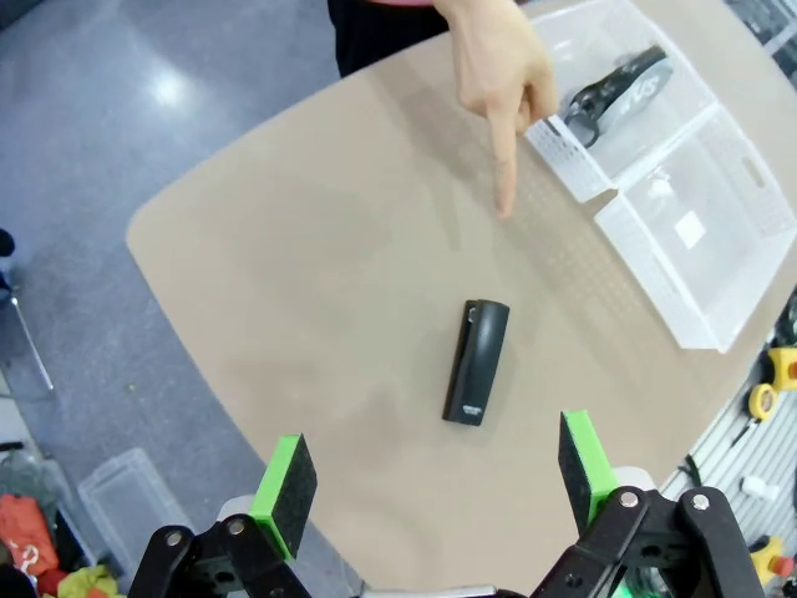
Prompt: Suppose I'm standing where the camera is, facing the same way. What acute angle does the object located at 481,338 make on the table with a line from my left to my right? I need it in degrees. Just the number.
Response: 75

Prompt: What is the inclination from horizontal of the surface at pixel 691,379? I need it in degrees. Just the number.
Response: 0

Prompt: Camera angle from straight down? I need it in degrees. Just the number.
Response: 13

